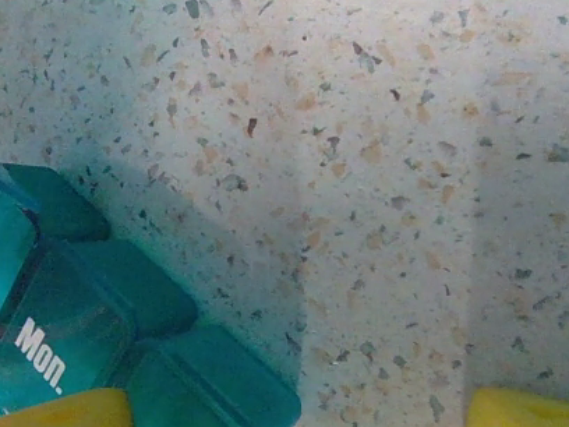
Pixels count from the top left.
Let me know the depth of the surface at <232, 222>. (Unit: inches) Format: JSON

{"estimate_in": 4.4}

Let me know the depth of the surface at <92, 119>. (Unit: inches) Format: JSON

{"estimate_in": 5.0}

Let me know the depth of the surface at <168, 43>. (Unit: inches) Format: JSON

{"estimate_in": 4.6}

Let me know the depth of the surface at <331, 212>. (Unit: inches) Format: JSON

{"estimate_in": 4.0}

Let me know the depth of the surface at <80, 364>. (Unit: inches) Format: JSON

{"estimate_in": 4.0}

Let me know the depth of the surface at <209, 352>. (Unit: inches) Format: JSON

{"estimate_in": 4.0}

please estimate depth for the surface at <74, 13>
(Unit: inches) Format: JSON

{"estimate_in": 5.1}

